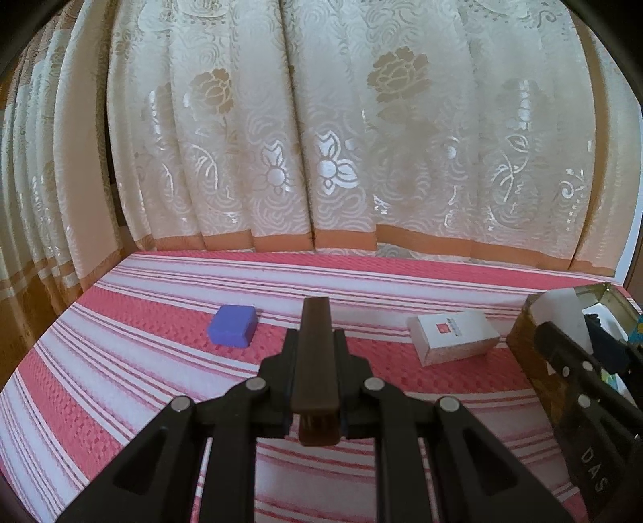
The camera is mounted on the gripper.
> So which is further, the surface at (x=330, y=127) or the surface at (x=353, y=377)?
The surface at (x=330, y=127)
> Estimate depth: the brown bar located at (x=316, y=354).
9.6cm
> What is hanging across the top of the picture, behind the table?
a patterned cream curtain
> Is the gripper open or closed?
The gripper is closed around a brown bar.
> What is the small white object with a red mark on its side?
a small white box
